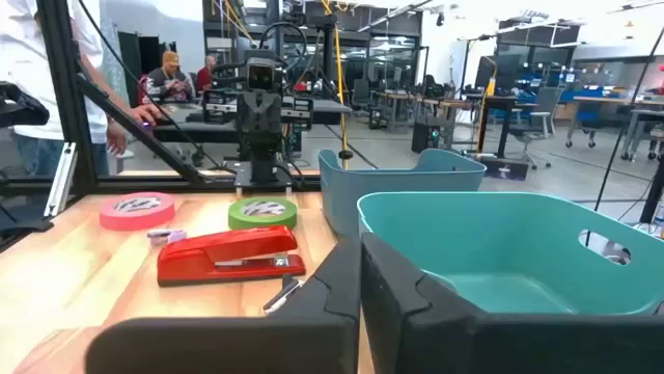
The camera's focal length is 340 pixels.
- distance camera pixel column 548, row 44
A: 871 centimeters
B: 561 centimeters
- B
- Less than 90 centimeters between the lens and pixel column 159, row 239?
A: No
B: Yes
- B
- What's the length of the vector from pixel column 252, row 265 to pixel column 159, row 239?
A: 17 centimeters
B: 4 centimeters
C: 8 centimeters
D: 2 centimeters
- A
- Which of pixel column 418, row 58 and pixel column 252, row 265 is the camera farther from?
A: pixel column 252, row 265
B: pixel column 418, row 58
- B
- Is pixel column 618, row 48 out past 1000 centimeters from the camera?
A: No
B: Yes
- A
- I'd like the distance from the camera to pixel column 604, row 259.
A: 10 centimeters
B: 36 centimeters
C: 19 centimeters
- B
